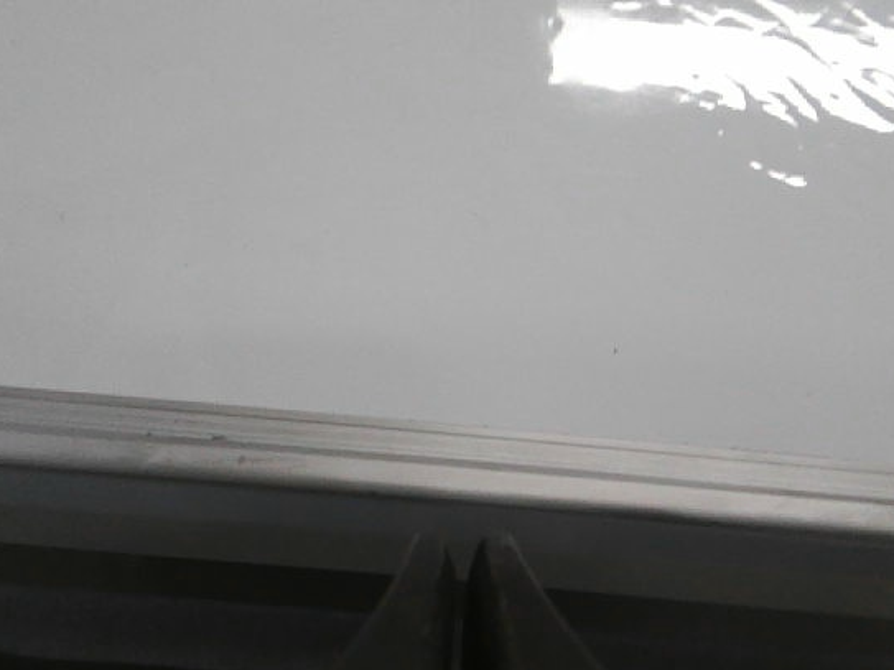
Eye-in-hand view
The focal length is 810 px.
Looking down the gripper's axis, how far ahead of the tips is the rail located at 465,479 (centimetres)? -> Estimated 7.4 centimetres.
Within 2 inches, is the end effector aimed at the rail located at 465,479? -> Yes
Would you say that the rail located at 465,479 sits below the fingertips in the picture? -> No.
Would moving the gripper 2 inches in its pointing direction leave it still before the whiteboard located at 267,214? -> Yes
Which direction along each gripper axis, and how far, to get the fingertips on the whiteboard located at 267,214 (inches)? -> The gripper should go 2.0 inches to the left, 1.3 inches up and 4.7 inches forward.
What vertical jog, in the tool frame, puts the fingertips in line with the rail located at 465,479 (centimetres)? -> In the gripper's own frame, the vertical correction needed to align with the rail located at 465,479 is 2.2 centimetres down.
